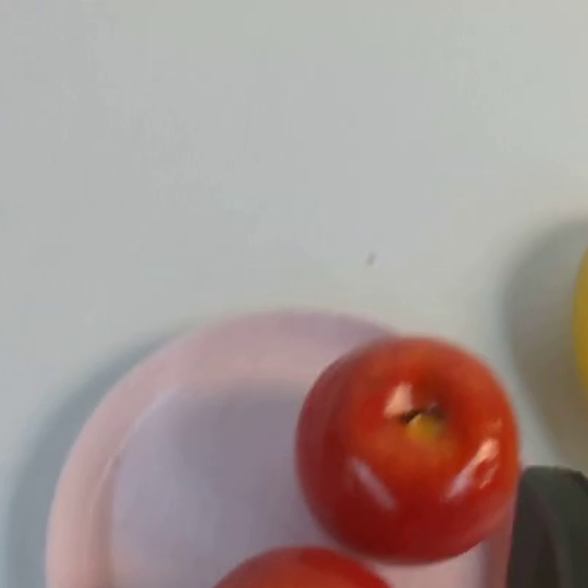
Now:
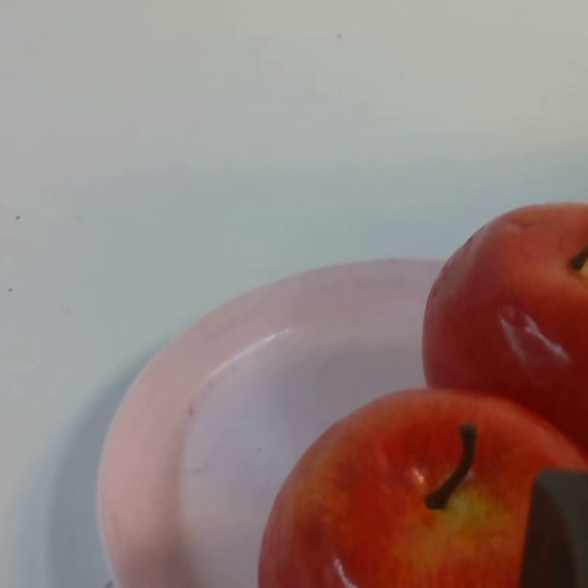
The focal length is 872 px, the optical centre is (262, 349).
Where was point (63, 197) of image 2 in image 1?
out of view
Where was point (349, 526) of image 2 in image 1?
out of view
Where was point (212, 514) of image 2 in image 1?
[136, 566]
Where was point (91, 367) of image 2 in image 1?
[23, 408]
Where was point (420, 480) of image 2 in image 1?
out of view
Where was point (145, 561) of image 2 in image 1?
out of view
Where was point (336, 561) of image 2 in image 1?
out of view
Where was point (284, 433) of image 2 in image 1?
[192, 485]
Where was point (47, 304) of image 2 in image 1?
out of view
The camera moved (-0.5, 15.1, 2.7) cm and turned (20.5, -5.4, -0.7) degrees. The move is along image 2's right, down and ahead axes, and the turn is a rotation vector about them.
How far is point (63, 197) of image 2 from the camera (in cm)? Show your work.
In image 1: out of view, so can't triangulate
Depth ≈ 41.3 cm
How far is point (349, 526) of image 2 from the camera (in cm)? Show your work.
In image 1: out of view, so can't triangulate
Depth ≈ 17.6 cm
